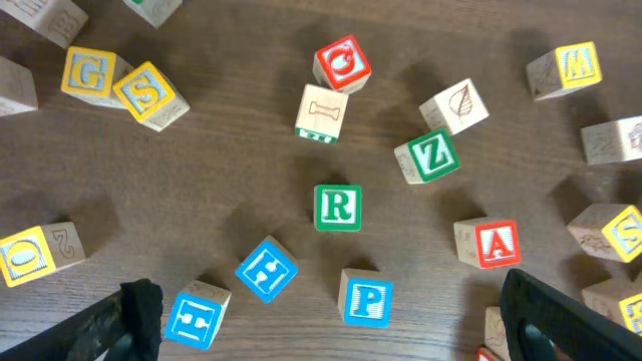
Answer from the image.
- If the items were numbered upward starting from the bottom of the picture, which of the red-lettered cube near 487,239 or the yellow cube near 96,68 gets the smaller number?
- The red-lettered cube
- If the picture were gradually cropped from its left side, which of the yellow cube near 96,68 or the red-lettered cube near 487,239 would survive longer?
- The red-lettered cube
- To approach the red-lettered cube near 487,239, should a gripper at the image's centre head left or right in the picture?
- Right
